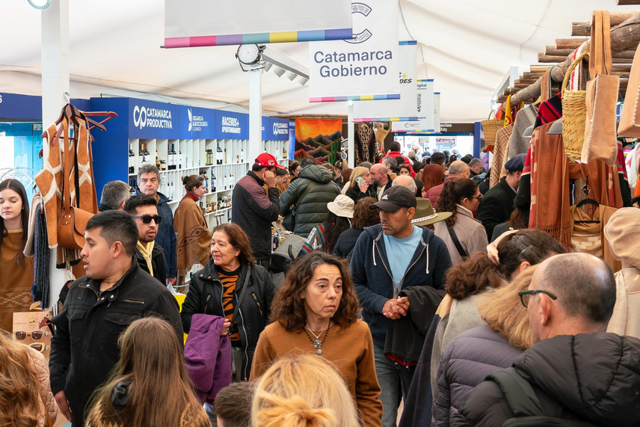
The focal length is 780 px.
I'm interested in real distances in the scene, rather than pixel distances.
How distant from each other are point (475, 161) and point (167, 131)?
5.51 meters

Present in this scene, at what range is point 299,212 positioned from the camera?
25.7 feet

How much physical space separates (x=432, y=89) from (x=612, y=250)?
45.4ft

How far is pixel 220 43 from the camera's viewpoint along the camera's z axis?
11.7 ft

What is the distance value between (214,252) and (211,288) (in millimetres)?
197

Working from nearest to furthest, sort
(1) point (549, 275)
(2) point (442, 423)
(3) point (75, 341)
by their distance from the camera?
(1) point (549, 275) < (2) point (442, 423) < (3) point (75, 341)

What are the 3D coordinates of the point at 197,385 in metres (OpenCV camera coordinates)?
(-0.58, 0.81, 3.66)

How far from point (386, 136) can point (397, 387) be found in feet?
49.6

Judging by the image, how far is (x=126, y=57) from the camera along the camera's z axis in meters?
9.02

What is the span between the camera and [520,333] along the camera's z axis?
2.64 metres

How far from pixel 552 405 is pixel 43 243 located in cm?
318

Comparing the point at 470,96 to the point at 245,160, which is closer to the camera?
the point at 245,160

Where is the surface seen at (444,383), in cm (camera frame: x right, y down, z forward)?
(41, 57, 273)

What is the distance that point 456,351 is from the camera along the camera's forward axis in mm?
2712

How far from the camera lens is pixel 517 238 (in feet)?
10.6

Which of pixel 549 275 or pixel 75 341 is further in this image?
pixel 75 341

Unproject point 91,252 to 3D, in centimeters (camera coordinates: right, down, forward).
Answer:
(-94, 16, 314)

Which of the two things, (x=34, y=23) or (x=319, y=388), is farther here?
(x=34, y=23)

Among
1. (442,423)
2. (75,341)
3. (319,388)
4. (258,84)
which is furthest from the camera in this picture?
(258,84)

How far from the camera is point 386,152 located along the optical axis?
1875 centimetres

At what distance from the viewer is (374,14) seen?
794cm

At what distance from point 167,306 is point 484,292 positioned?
1308 millimetres

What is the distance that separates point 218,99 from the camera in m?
15.6
